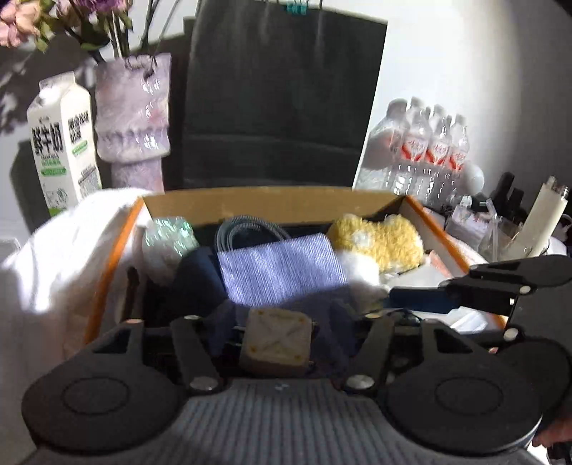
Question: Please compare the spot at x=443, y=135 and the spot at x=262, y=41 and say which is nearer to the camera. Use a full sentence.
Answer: Comparing the spot at x=443, y=135 with the spot at x=262, y=41, the nearer to the camera is the spot at x=262, y=41.

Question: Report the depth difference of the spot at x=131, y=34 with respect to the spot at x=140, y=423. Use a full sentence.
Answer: The extra depth of the spot at x=131, y=34 over the spot at x=140, y=423 is 7.3 in.

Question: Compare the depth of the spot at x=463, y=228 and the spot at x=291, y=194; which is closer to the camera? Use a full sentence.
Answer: Checking the spot at x=463, y=228 against the spot at x=291, y=194, the one with less depth is the spot at x=291, y=194.

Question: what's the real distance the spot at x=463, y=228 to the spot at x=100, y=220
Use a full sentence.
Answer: Going straight from the spot at x=463, y=228 to the spot at x=100, y=220 covers 20.1 in.

